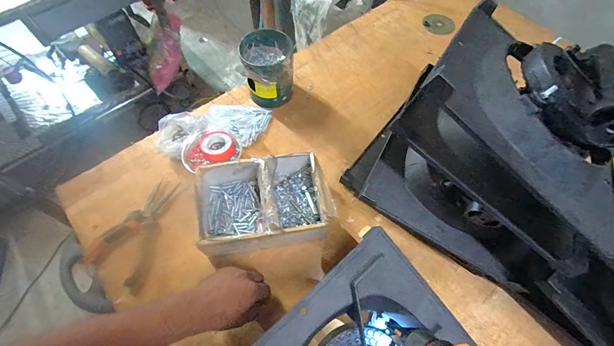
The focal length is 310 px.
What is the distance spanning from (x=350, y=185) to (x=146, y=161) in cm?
41.8

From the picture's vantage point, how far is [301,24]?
1197 mm

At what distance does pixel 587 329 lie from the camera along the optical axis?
0.438 metres

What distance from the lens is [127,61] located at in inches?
62.05

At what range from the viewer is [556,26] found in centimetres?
81.7

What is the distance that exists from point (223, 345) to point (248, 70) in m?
0.507

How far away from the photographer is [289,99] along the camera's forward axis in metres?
0.748

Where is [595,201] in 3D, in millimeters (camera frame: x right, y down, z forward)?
(347, 34, 377)

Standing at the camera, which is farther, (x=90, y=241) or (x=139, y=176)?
(x=139, y=176)

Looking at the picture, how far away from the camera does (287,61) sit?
63.9 cm

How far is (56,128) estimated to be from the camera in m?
1.417

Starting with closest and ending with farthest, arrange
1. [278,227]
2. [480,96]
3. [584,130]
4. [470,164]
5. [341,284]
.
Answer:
[584,130]
[480,96]
[341,284]
[470,164]
[278,227]

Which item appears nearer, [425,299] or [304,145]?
[425,299]

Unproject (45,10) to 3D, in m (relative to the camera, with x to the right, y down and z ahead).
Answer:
(-0.906, -0.564, 1.088)

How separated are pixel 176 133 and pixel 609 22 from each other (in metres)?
1.027

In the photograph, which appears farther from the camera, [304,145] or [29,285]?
[29,285]

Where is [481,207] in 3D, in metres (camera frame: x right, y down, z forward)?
(0.242, 0.048, 0.435)

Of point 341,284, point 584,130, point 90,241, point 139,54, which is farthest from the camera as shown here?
point 139,54

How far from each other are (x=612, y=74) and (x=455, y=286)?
37.4cm

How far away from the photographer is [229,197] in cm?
60.3

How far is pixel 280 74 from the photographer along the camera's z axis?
65.1cm

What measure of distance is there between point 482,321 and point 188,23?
7.171ft

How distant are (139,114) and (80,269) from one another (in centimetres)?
80.6
